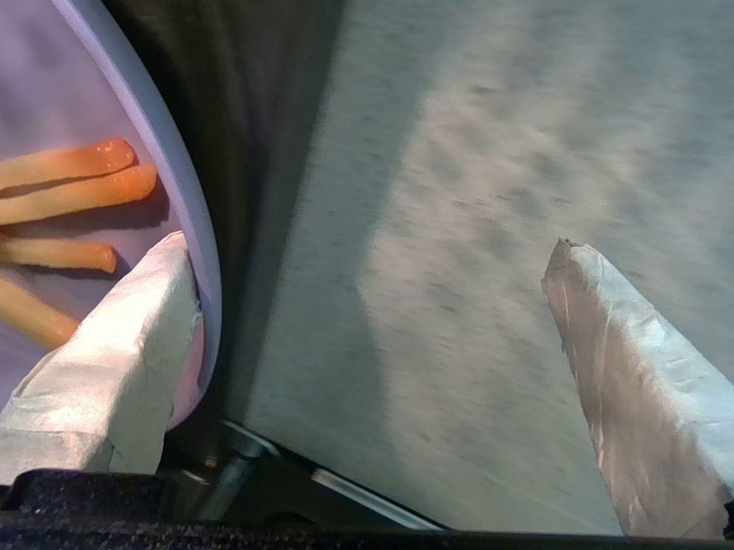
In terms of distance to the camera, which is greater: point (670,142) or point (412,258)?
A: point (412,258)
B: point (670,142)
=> A
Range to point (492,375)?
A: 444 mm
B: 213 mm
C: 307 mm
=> B
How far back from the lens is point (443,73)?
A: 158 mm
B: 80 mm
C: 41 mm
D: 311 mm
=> A
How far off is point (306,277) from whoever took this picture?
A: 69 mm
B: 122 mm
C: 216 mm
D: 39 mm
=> C
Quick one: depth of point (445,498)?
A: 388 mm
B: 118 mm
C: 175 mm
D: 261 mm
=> D
